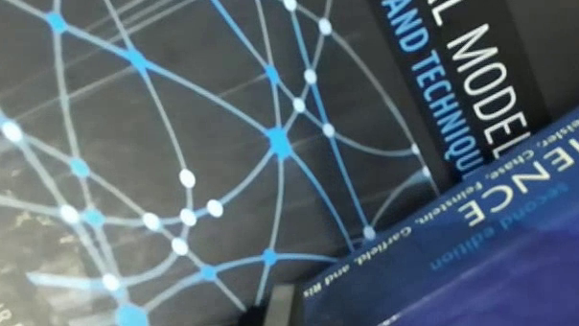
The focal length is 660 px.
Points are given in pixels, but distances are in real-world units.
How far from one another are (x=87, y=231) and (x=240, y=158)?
0.045m

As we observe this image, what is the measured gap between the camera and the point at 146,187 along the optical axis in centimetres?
17.4

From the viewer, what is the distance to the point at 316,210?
176 mm

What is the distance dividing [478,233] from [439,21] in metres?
0.053

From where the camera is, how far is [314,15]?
0.160 metres

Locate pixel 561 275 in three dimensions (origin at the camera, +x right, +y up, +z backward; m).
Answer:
(0.060, -0.025, -0.138)

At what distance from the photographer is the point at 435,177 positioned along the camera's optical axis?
173 millimetres

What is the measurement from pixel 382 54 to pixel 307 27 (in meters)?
0.020

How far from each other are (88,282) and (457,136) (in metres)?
0.107

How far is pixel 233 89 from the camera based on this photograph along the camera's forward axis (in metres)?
0.166

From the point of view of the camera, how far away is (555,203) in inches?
5.40

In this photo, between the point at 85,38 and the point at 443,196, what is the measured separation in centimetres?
9.4

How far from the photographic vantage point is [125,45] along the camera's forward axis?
0.162 metres

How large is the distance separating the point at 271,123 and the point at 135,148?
35 mm

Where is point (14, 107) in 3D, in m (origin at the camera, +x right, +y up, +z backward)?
(-0.065, 0.013, -0.167)

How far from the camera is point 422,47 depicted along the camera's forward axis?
162 millimetres

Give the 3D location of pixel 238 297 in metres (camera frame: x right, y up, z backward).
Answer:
(-0.014, -0.038, -0.184)

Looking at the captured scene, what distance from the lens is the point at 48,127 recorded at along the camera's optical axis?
6.63 inches
